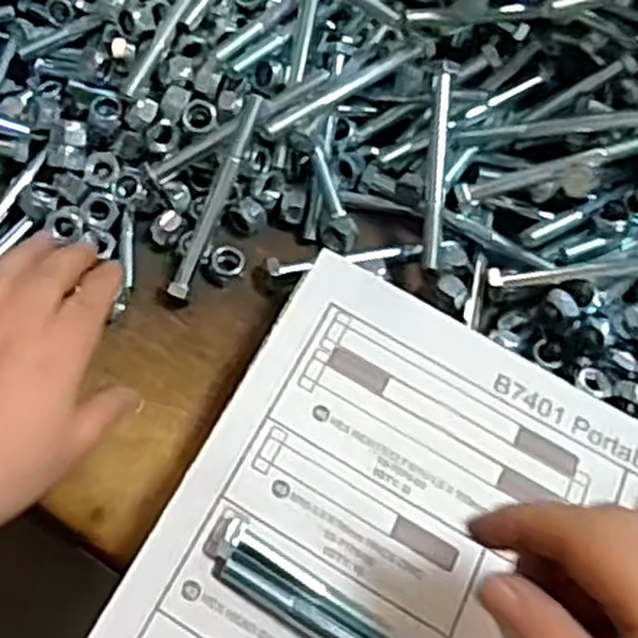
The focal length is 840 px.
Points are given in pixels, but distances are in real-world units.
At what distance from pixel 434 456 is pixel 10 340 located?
183mm

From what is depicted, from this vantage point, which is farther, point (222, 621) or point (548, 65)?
point (548, 65)

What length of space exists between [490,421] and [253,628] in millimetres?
133

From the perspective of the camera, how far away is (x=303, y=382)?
36.8 cm

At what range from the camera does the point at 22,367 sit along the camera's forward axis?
323 mm

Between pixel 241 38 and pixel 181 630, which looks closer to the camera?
pixel 181 630

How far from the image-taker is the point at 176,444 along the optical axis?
15.26 inches

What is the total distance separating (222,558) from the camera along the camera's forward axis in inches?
12.83

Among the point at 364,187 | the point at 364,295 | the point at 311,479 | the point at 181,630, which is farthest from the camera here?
the point at 364,187

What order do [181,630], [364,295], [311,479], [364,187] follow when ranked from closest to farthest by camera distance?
[181,630]
[311,479]
[364,295]
[364,187]

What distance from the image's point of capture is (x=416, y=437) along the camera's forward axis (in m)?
0.37

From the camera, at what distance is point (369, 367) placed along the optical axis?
37.7 centimetres

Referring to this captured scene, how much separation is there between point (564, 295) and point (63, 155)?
0.842 ft

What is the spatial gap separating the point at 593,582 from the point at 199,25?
309 mm

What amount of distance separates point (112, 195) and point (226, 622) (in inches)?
8.26

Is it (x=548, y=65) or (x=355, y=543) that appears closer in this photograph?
(x=355, y=543)

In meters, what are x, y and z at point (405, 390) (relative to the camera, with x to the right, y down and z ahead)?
(0.036, 0.030, 0.376)

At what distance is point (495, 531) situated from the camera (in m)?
0.28

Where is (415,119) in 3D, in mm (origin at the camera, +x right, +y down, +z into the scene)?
(52, -110, 459)

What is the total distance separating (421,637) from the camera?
1.105 ft

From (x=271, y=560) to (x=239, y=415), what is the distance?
0.06m

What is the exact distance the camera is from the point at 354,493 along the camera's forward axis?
355 millimetres

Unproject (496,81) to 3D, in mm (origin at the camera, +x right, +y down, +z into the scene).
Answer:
(95, -128, 456)
